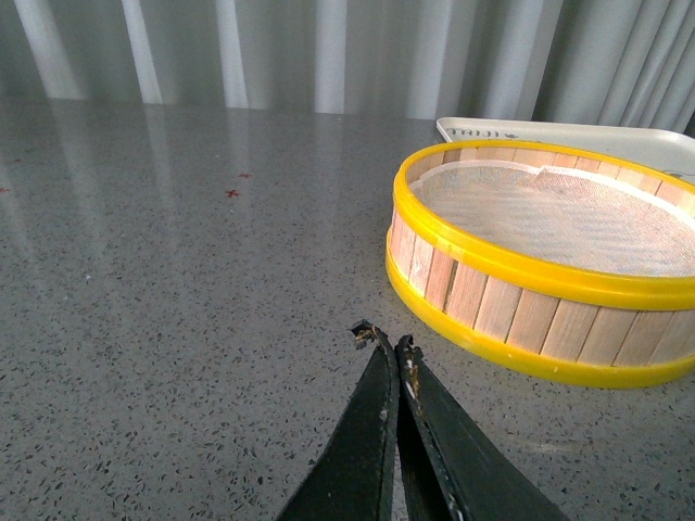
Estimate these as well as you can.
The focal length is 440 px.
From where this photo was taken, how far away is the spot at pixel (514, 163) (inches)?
approx. 15.1 in

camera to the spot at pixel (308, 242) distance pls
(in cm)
approx. 34.1 cm

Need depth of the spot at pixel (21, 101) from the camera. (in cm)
approx. 67.8 cm

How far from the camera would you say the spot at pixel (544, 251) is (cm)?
approx. 29.1 cm

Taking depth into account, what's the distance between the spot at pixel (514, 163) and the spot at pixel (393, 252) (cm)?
approx. 16.9 cm

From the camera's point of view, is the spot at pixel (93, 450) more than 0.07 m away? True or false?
true

